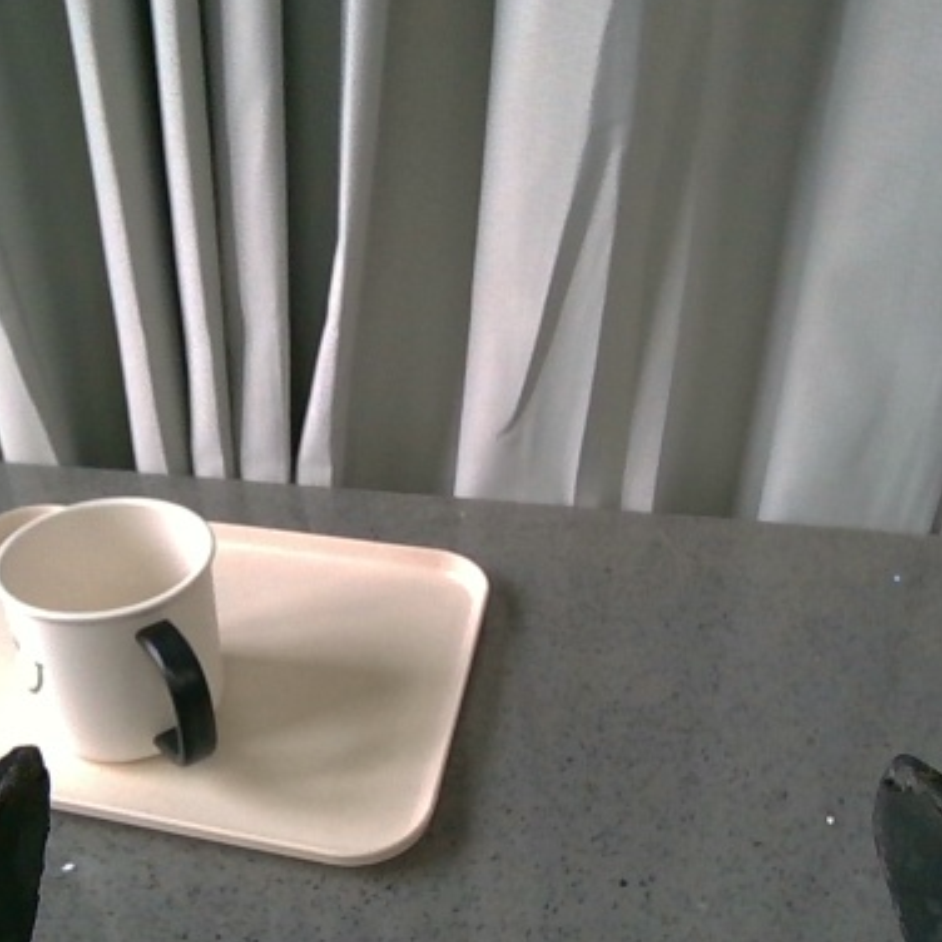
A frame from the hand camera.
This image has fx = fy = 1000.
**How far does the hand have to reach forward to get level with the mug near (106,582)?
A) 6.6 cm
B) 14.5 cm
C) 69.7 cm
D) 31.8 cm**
D)

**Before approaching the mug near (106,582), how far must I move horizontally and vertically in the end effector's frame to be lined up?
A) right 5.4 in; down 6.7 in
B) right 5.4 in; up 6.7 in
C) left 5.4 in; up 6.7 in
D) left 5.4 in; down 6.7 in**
D)

